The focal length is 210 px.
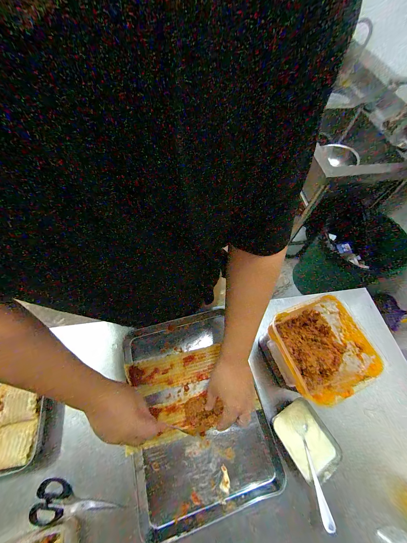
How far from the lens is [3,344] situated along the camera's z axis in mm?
313

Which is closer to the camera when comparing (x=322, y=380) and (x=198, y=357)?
(x=322, y=380)

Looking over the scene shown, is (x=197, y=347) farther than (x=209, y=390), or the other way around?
(x=197, y=347)

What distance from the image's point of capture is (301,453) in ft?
1.422

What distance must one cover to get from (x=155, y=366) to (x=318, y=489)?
41.2 centimetres

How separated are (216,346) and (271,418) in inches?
7.87

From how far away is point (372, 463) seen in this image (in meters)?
0.508

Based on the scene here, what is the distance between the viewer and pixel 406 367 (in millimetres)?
544

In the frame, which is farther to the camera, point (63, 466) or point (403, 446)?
point (403, 446)

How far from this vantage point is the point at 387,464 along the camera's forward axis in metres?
0.496

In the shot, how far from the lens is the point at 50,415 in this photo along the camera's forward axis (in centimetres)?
45.7

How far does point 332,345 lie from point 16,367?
1.980ft

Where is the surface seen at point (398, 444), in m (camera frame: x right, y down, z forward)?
(0.477, 0.422, 0.503)

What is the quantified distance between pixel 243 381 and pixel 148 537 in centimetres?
33.4

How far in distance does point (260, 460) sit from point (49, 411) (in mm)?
477

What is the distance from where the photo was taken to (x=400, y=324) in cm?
109.2

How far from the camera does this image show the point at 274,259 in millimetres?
345

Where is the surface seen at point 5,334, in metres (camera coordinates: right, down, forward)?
(-0.300, 0.095, 0.311)

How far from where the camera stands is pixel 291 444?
44.1 cm

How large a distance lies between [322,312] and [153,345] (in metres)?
0.438

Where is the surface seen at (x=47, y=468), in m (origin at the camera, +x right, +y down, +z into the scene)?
(-0.317, 0.400, 0.417)
